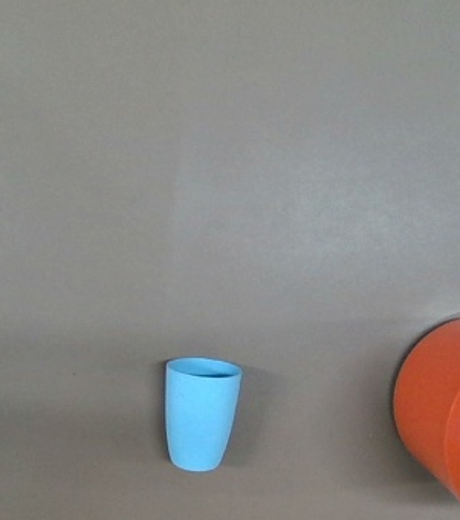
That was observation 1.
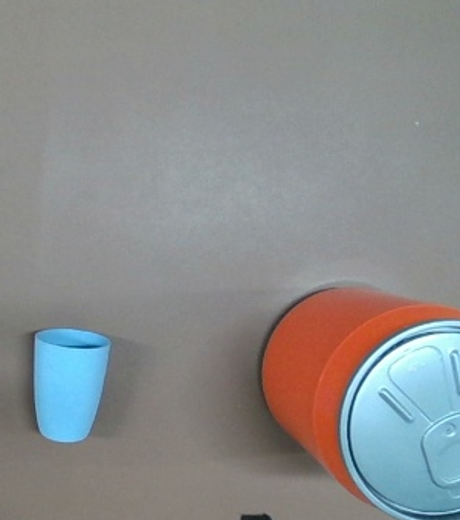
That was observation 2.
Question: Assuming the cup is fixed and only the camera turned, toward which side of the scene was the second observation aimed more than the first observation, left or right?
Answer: right

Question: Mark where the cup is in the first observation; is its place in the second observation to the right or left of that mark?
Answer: left

